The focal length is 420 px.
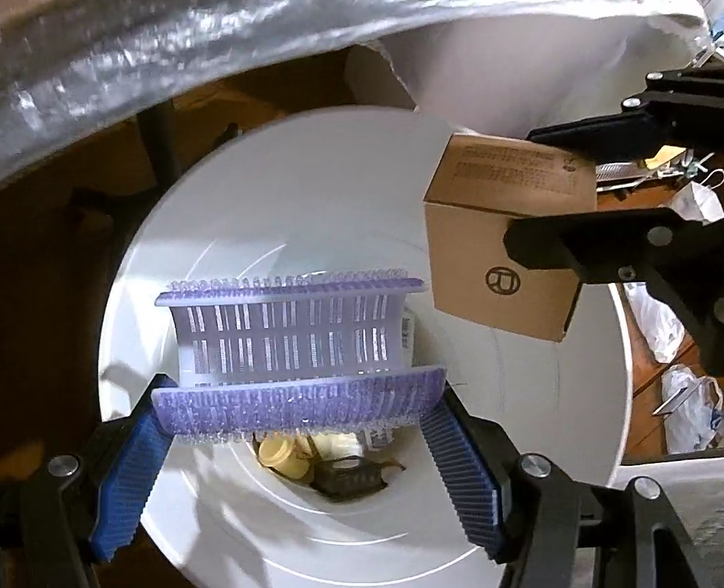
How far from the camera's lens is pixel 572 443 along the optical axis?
222mm

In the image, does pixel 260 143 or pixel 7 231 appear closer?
pixel 260 143

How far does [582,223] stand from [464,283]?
0.048 meters

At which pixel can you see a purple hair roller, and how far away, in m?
[293, 354], 0.108 m

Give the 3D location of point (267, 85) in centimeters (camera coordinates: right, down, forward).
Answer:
(-24.7, -58.0, 105.2)

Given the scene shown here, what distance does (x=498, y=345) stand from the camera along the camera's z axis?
0.990 ft

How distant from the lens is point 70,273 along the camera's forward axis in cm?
73.6

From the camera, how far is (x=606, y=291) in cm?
21.8

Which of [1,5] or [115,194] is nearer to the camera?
[1,5]

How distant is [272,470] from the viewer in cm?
32.8

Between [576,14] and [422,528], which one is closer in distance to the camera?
[576,14]

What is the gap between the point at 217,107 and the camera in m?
0.979

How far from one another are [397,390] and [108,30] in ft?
0.313

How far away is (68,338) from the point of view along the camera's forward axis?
0.695 meters

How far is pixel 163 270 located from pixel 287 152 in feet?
0.286

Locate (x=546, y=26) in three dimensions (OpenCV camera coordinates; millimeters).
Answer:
(243, -323, 412)

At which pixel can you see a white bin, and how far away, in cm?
(561, 382), 24.8 cm

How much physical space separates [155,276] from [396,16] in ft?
0.488

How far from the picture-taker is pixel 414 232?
0.965 ft
